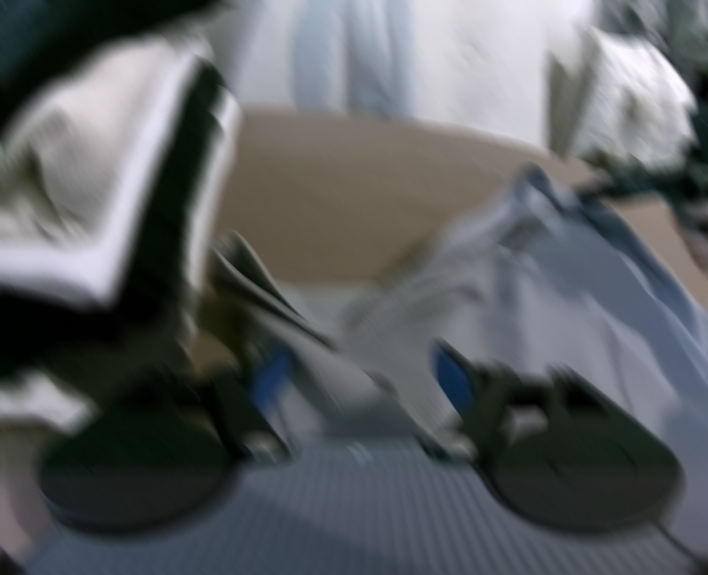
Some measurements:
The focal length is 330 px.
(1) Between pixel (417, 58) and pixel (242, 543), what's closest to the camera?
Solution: pixel (242, 543)
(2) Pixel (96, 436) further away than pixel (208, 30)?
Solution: no
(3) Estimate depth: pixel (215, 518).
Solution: roughly 0.041 meters
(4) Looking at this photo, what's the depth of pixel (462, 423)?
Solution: roughly 0.070 meters
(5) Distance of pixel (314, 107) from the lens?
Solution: roughly 0.646 meters
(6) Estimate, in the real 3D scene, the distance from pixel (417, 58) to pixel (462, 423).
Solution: roughly 0.744 meters
